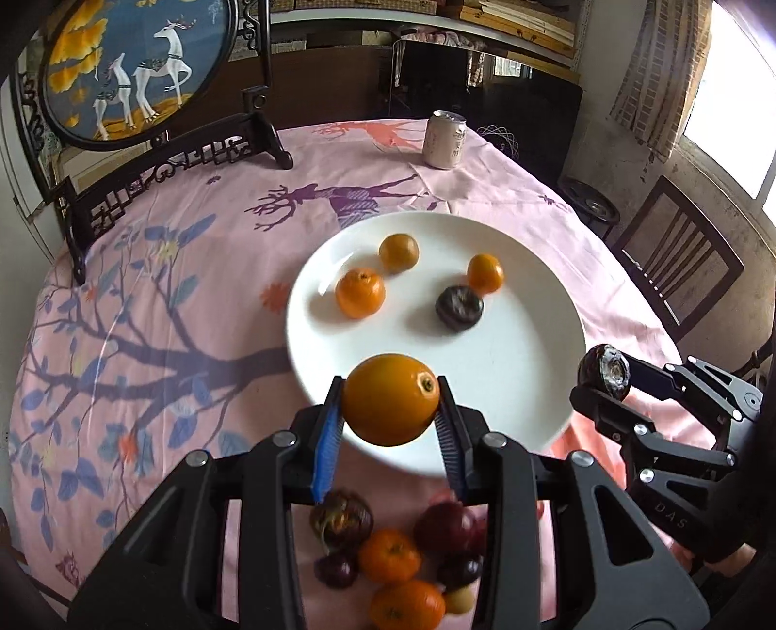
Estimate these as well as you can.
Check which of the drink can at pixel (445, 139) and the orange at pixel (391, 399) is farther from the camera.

The drink can.

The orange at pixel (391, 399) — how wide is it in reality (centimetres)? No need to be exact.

3 centimetres.

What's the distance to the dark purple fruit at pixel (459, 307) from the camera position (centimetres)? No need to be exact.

24 centimetres.

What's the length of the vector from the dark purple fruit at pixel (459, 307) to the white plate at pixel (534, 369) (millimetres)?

88 millimetres.

